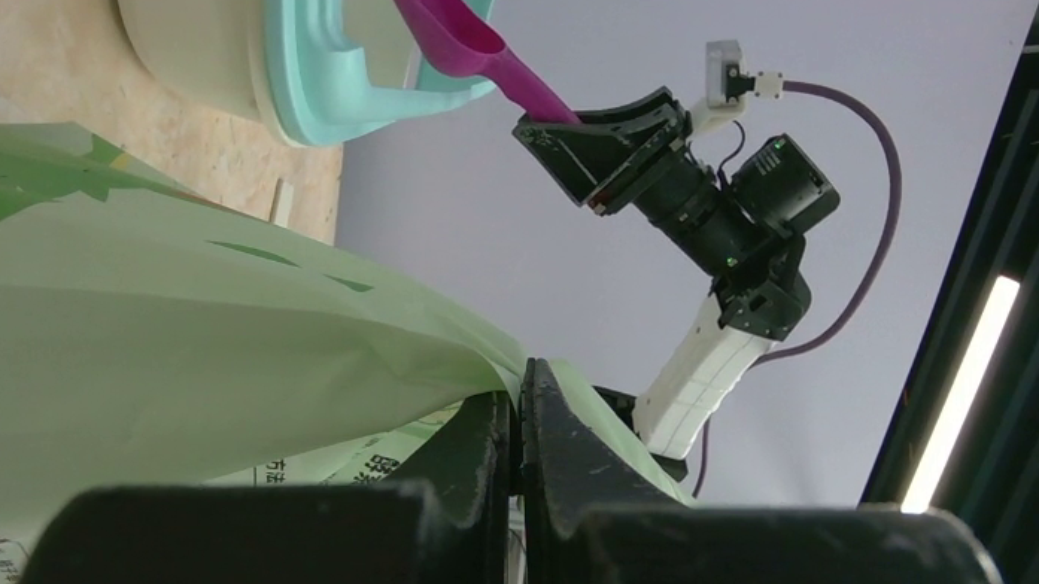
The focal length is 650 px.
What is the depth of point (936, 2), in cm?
87.7
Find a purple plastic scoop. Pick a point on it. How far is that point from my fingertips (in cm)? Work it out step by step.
Where the fingertips would meet: at (518, 371), depth: about 14.9 cm
Purple plastic scoop: at (467, 49), depth: about 46.8 cm
Forward = object depth - fingertip depth = 46.8 - 14.9 = 31.9 cm
Right of the fingertips: about -3.8 cm
Down from the fingertips: about -19.3 cm
Distance = sqrt(forward^2 + right^2 + down^2) = sqrt(31.9^2 + (-3.8)^2 + (-19.3)^2) = 37.5 cm
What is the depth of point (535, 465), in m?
0.085
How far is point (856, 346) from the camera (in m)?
1.026
